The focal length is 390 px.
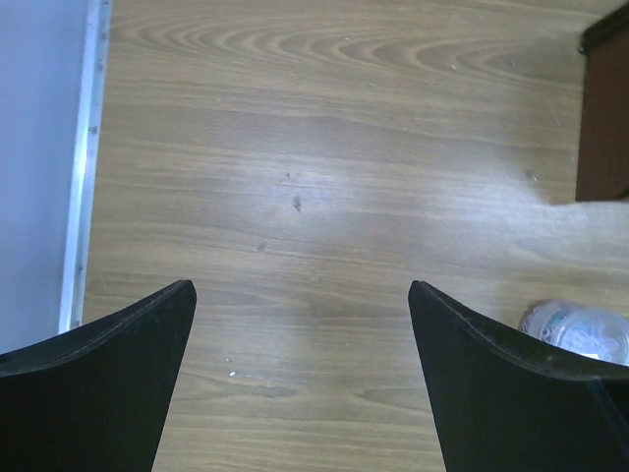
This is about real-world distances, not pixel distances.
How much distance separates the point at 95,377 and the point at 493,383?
86 mm

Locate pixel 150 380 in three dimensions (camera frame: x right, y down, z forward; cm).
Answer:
(-4.9, 4.1, 11.2)

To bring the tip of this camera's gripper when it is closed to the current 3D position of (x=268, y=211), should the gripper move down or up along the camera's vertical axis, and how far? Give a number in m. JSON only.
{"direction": "up", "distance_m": 0.043}

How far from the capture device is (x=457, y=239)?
1.042ft

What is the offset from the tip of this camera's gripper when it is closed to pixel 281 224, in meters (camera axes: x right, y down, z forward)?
(-0.023, -0.032, 0.170)

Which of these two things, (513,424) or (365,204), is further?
(365,204)

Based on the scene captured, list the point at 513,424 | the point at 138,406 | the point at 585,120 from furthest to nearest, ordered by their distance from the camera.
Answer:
the point at 585,120 > the point at 138,406 > the point at 513,424

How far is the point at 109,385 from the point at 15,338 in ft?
0.994

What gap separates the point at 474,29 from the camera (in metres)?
0.312

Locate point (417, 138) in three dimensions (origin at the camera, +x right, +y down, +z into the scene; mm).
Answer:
(82, -84, 316)

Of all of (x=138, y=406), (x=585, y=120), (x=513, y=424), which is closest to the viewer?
(x=513, y=424)

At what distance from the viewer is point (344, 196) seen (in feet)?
1.043

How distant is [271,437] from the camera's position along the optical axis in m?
0.325

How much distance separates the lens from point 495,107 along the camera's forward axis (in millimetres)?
314

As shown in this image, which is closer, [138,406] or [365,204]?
[138,406]

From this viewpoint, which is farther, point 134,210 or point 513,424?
point 134,210

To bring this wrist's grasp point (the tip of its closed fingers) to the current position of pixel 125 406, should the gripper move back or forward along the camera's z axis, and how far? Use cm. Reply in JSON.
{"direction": "back", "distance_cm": 5.2}

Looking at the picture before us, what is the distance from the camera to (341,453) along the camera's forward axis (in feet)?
1.064

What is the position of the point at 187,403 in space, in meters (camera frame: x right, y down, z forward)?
(-0.110, 0.138, 0.325)

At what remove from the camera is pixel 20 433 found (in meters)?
0.064

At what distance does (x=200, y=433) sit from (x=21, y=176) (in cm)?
25.6

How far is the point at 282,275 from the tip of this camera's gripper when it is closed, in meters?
0.173

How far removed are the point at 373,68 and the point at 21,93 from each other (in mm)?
279

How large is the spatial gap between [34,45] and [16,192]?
0.385 ft

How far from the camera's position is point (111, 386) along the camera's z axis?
0.299 ft

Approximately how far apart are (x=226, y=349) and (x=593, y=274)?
31.3 centimetres

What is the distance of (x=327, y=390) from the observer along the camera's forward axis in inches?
12.71
